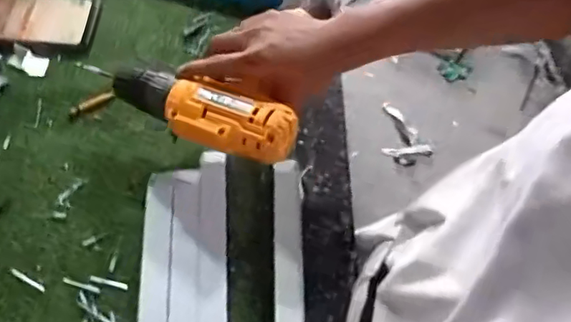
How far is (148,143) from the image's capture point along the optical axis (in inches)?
21.73

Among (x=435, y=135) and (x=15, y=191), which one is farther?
(x=435, y=135)

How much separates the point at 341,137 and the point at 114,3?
0.321 metres

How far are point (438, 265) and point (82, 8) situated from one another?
0.502m

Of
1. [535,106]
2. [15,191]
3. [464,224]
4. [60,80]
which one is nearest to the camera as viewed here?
[464,224]

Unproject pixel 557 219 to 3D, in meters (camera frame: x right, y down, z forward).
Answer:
(0.112, 0.024, 0.236)

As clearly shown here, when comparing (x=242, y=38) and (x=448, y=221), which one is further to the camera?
(x=242, y=38)

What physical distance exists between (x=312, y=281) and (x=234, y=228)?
0.296 ft

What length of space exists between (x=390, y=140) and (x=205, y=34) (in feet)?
3.460

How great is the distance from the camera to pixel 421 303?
1.077 ft

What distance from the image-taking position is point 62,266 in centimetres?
49.5

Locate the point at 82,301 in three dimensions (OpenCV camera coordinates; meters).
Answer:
(-0.190, 0.131, 0.481)

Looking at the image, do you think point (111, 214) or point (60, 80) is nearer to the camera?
point (111, 214)

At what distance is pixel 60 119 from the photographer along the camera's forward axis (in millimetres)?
557

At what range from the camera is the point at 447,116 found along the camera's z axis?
1.620 meters

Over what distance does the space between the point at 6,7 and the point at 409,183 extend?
3.872 feet

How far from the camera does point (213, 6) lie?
634mm

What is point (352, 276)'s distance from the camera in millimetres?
532

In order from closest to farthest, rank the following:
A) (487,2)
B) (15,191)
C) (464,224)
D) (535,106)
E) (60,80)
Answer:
(464,224)
(487,2)
(15,191)
(60,80)
(535,106)

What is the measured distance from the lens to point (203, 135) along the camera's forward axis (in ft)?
1.488

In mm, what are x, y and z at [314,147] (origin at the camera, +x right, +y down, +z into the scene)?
(31, -16, 582)

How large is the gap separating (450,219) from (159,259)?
26.5 centimetres

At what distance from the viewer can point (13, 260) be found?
1.619 ft
